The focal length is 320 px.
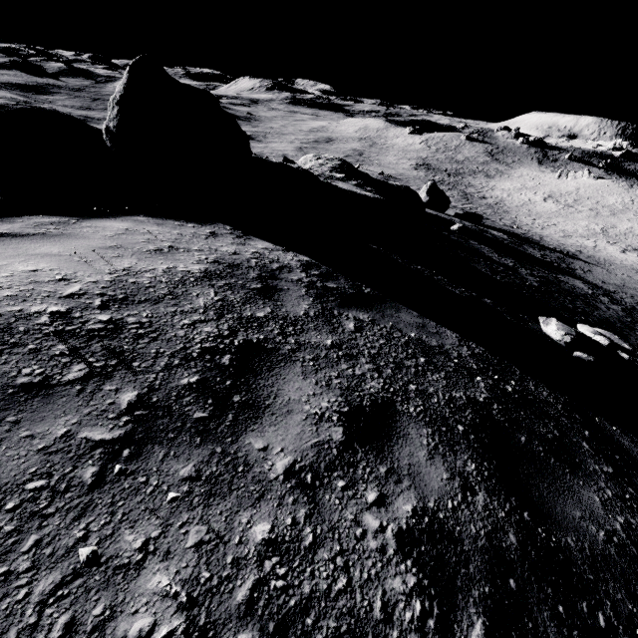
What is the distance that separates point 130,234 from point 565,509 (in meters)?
5.27

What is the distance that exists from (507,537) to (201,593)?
173 cm

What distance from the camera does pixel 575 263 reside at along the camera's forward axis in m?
26.4

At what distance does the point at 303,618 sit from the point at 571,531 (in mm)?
1972

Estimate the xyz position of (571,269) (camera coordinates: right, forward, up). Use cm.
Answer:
(1863, 2352, 364)

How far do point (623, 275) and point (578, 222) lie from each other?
3224 centimetres

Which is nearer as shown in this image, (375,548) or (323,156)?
(375,548)

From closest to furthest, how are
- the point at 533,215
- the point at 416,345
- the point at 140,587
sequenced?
the point at 140,587
the point at 416,345
the point at 533,215

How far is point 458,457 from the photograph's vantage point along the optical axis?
7.73ft

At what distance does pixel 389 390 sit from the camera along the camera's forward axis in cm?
280

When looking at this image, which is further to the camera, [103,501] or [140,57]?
[140,57]

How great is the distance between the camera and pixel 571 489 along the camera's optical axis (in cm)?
254

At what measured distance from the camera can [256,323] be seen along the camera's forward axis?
9.96ft

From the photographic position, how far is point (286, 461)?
72.4 inches

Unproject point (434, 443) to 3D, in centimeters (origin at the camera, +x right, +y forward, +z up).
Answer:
(86, 239, -93)

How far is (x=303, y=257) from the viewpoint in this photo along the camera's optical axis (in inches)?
212

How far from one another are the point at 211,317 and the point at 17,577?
1994 millimetres

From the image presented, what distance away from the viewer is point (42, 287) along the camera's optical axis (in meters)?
2.45

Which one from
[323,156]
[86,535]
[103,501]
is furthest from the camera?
[323,156]

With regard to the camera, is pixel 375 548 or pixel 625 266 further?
pixel 625 266

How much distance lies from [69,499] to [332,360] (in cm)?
200

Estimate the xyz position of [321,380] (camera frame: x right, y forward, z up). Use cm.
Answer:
(2, 260, -50)

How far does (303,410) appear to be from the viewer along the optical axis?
2.24 metres
